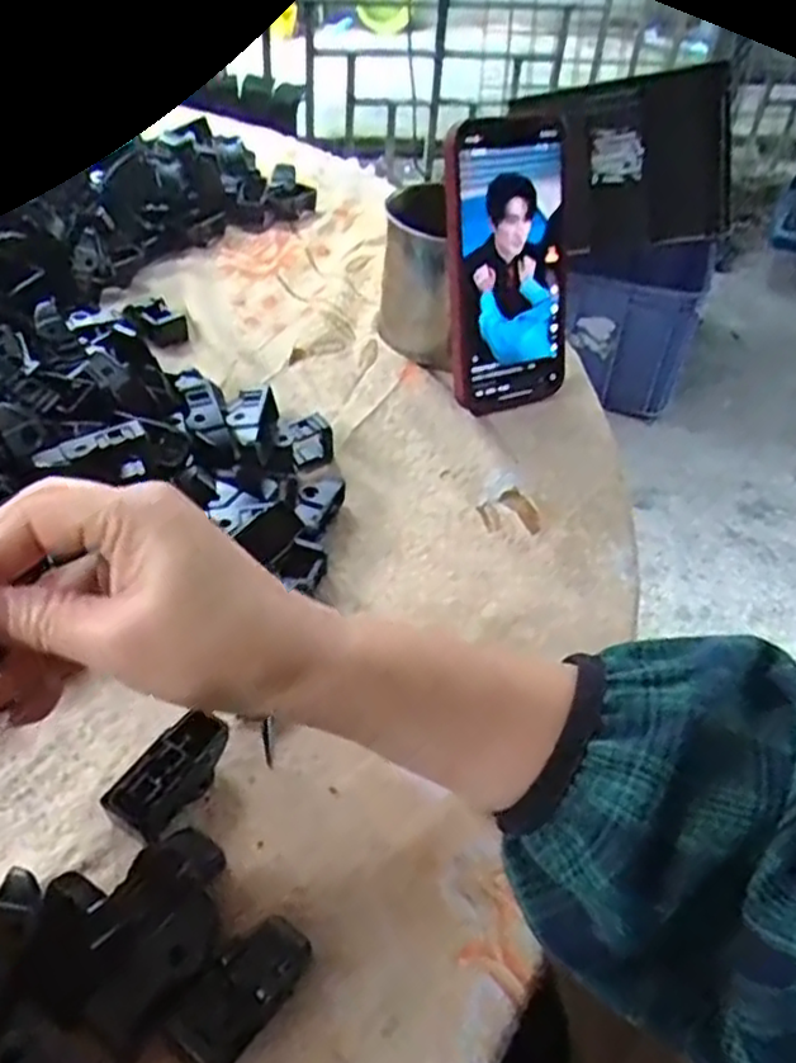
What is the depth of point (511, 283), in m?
0.48
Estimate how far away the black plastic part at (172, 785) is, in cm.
30.9
